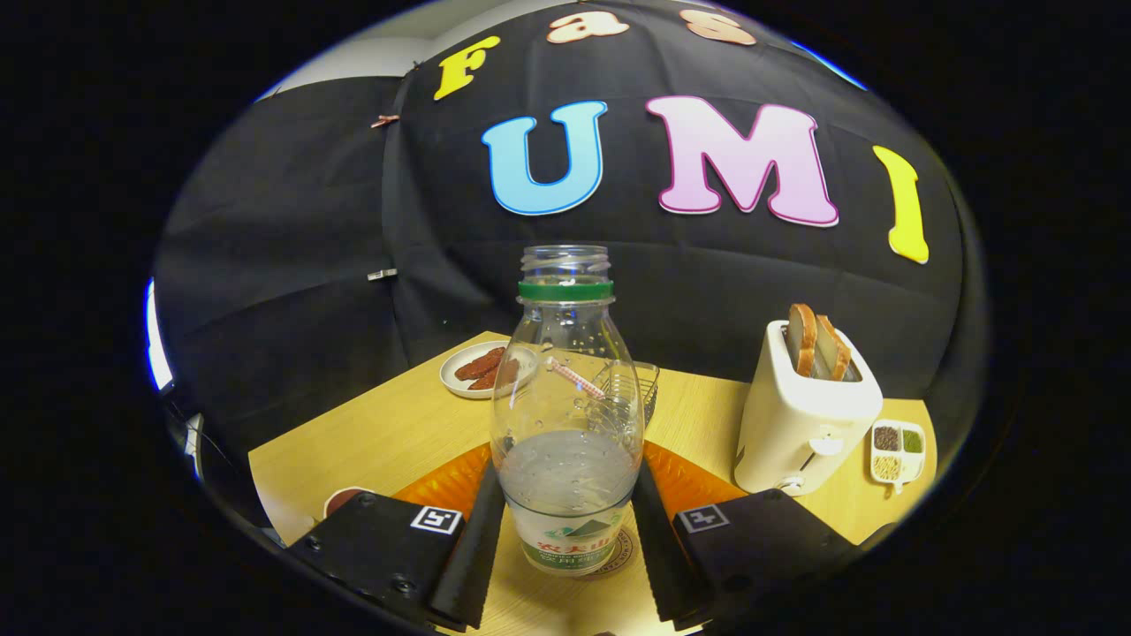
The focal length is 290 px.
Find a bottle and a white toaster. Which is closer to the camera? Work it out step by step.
Bottle: pixel (567, 413), depth ≈ 9.2 cm
White toaster: pixel (807, 413), depth ≈ 16.8 cm
Compare the depths: 9.2 < 16.8
Closer: bottle
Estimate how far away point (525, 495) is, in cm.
9.5
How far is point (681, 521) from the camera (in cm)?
6.6
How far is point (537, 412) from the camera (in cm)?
9.3
